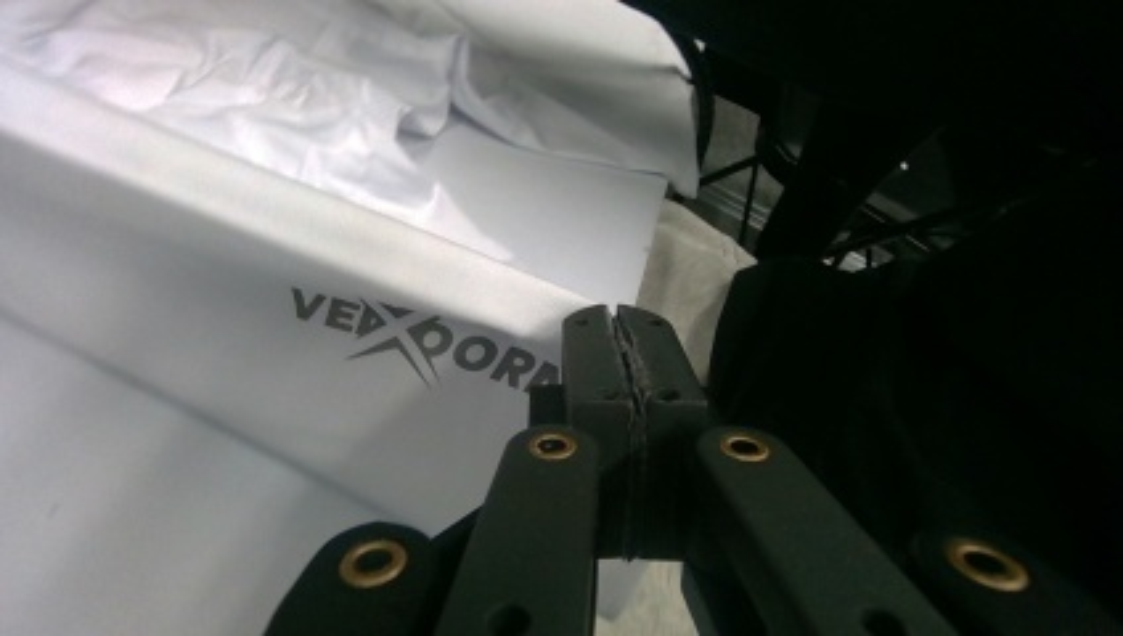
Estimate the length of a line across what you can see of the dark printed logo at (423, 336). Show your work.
Actual size ≈ 1.5 cm
Opposite edges: (413, 369), (431, 316)
Size in pixels = √((431 − 413)² + (369 − 316)²) = 56 px
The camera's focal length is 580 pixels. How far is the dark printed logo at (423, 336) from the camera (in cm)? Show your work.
Depth = focal length × actual size / size in pixels = 580 × 1.5 / 56 = 15.5 cm
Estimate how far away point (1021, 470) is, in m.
0.25
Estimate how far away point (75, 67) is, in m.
0.21
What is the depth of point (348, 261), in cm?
13.9
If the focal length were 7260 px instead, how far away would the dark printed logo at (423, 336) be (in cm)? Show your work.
Depth = focal length × actual size / size in pixels = 7260 × 1.5 / 56 = 194.5 cm
